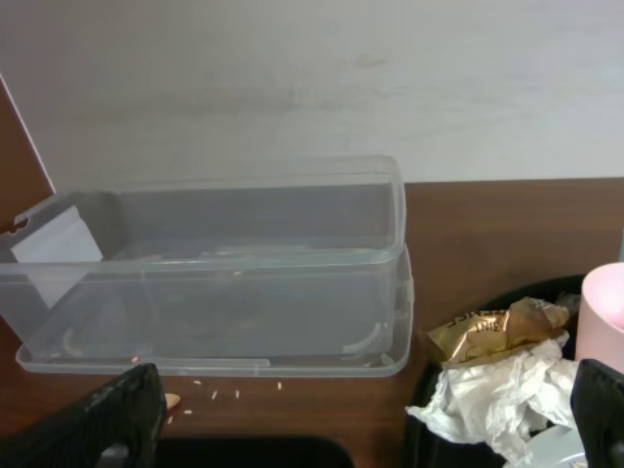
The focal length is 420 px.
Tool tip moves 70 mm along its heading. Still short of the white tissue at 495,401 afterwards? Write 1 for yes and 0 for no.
1

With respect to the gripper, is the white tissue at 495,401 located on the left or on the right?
To center on the white tissue at 495,401, the arm must translate right.

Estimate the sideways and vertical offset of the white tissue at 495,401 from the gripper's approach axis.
The in-plane displacement from the gripper axis to the white tissue at 495,401 amounts to 77 mm to the right and 134 mm down.

